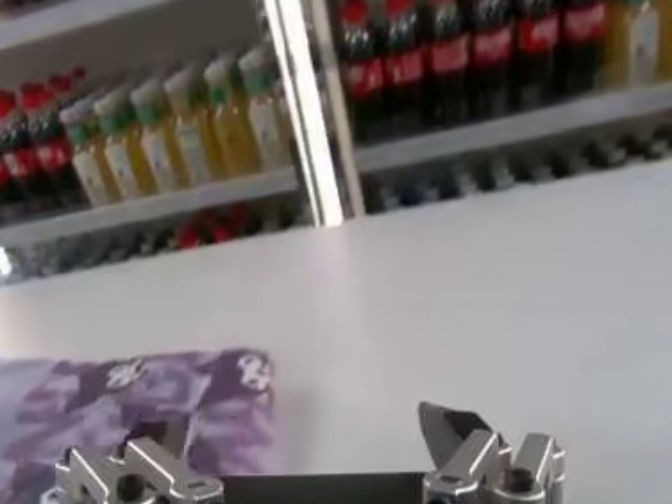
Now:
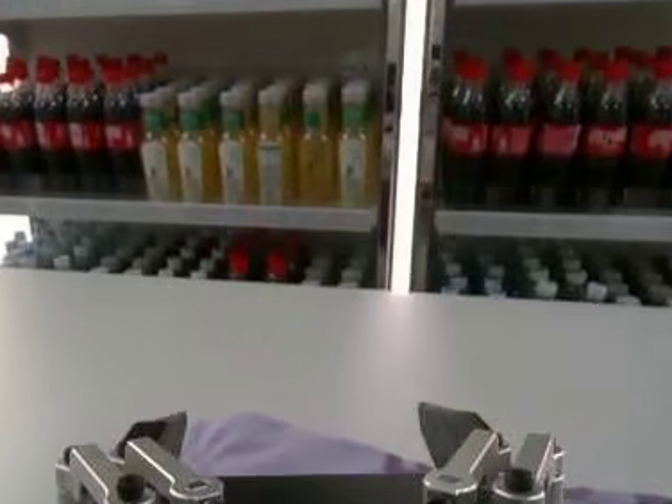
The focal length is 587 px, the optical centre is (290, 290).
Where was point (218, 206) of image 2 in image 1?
[157, 197]
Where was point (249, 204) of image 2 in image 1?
[183, 188]
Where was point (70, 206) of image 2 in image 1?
[29, 230]
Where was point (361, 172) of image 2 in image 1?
[276, 133]
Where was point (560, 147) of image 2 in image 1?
[451, 62]
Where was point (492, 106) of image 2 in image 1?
[379, 40]
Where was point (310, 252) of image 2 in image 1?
[259, 218]
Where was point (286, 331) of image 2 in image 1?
[165, 291]
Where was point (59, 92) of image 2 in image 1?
out of view
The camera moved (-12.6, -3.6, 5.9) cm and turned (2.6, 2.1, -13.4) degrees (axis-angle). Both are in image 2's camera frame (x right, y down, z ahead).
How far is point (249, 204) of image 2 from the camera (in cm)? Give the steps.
Match in image 1: (183, 188)
Lens distortion: small
Corrected for the turn = (183, 188) rotated by (-2.6, -2.1, 13.4) degrees = (185, 190)
Shift in x = 185 - 249 = -64 px
Pixels from centre = 185 - 290 = -105 px
Depth = (focal length · move right - pixels from centre · move ahead) / shift = (587 · (-12.6) - (-105) · 5.9) / (-64) = (-7396.2 - (-619.5)) / (-64) = -6776.7 / (-64) = 105.9 cm
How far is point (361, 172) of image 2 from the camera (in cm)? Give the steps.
Match in image 1: (276, 133)
Lens distortion: small
Corrected for the turn = (276, 133) rotated by (-2.6, -2.1, 13.4) degrees = (288, 159)
Shift in x = 288 - 361 = -73 px
Pixels from centre = 288 - 290 = -2 px
Depth = (focal length · move right - pixels from centre · move ahead) / shift = (587 · (-12.6) - (-2) · 5.9) / (-73) = (-7396.2 - (-11.8)) / (-73) = -7384.4 / (-73) = 101.2 cm
